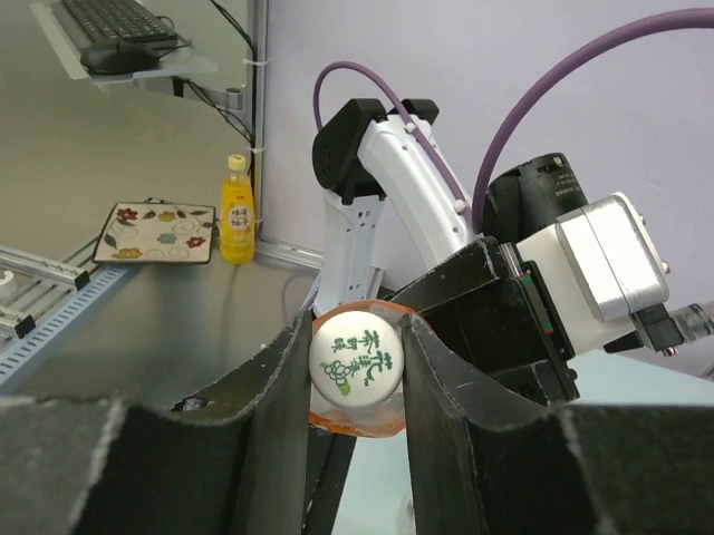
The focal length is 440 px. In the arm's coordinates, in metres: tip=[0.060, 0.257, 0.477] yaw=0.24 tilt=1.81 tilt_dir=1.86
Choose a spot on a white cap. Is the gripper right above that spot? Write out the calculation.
White cap: at (355, 348)
Where the gripper would land: below the picture
Error right in the picture ≈ -0.002 m
Error up in the picture ≈ -0.018 m (as if seen from straight overhead; perspective puts the point's pixel above the landing spot)
Picture right, in the arm's axes = (cos(yaw), sin(yaw)) = (cos(0.24), sin(0.24)) = (0.971, 0.238)
Picture up, in the arm's axes = (-sin(yaw), cos(yaw)) = (-0.238, 0.971)
Move = error right * picture right + error up * picture up = -0.002 * (0.971, 0.238) + (-0.018) * (-0.238, 0.971) = (0.002, -0.018) m
Target = tip + move = (0.060, 0.257) + (0.002, -0.018) = (0.062, 0.239) m
Length of the move = sqrt(0.002^2 + (-0.018)^2) = 0.018 m
Lined up (within 0.02 m)? 0.018 < 0.02, so yes
